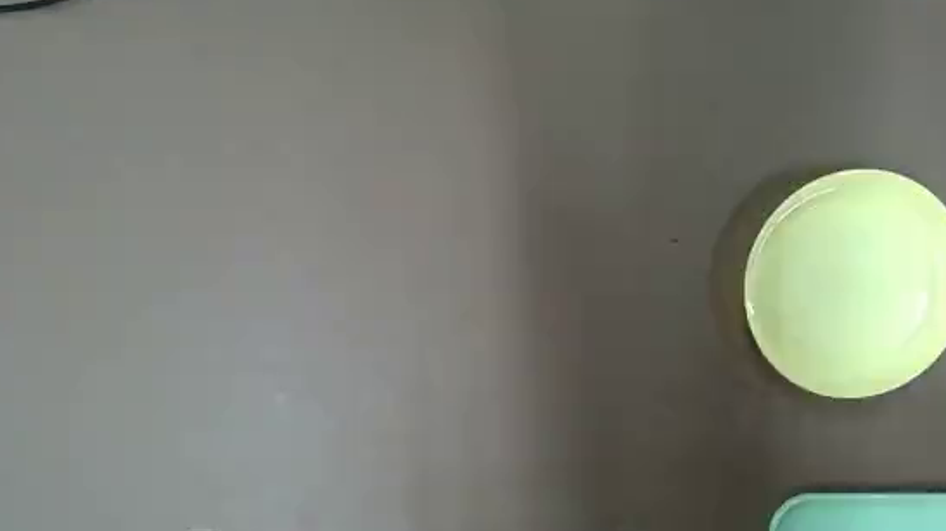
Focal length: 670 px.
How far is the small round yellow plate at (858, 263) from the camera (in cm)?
54.8
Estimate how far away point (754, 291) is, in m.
0.548
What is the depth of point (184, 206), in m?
0.539
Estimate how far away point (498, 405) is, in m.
0.562
